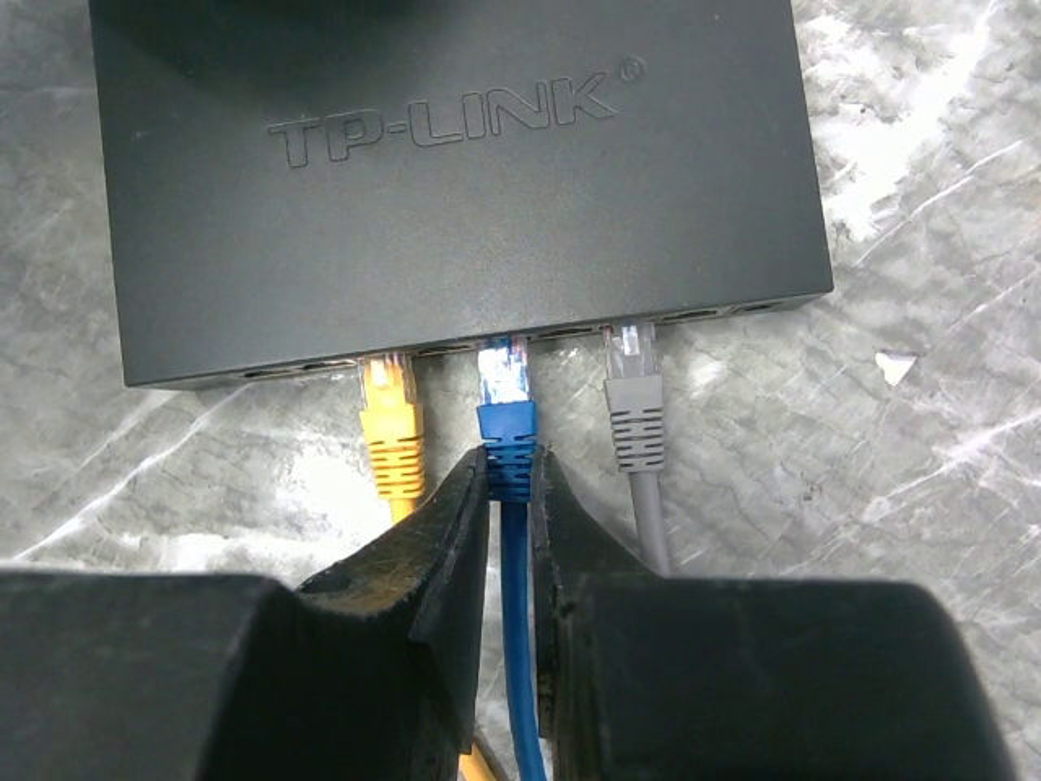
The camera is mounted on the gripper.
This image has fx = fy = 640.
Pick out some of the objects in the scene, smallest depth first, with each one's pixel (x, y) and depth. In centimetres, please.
1. yellow ethernet cable: [391, 417]; 14.6 cm
2. small white scrap: [895, 366]; 15.7 cm

